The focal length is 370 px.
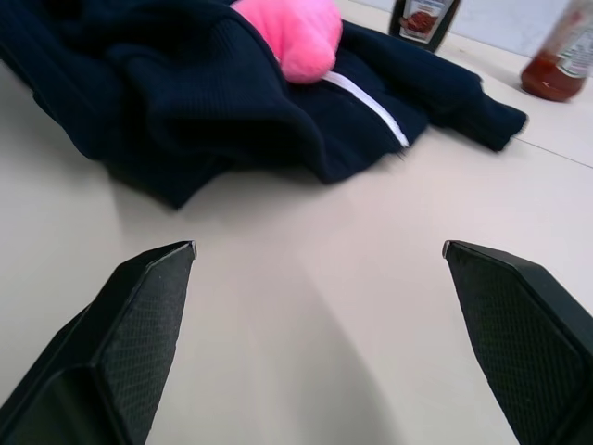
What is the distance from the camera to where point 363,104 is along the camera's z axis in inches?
9.17

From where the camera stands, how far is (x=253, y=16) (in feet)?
0.728

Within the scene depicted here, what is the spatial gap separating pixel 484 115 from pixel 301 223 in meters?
0.193

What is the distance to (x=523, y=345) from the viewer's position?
68 millimetres

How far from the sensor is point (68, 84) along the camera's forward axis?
0.168 metres

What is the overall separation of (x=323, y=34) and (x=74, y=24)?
14.0 centimetres

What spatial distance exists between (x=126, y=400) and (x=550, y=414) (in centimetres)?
7.2

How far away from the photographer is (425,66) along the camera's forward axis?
0.268m

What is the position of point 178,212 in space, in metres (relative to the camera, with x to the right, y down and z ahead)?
(-0.054, -0.004, 0.173)

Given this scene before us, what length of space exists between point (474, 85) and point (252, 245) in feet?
0.716

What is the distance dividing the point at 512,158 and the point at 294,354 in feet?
0.831

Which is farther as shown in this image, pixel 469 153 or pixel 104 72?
pixel 469 153

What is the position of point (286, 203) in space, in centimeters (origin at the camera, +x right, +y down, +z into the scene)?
(-0.3, -1.0, 19.2)

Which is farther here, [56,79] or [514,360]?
[56,79]

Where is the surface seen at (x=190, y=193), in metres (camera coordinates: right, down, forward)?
(-0.049, -0.014, 0.175)

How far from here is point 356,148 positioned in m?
0.227

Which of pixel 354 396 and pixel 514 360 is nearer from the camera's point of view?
pixel 514 360

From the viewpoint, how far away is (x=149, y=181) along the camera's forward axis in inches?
6.89

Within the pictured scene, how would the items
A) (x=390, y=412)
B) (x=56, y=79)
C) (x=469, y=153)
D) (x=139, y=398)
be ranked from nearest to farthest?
(x=139, y=398) < (x=390, y=412) < (x=56, y=79) < (x=469, y=153)

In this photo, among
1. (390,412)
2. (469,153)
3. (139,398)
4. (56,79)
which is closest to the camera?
(139,398)

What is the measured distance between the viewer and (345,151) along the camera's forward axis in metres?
0.221

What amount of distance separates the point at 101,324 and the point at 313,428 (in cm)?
8.0

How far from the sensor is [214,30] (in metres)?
0.160
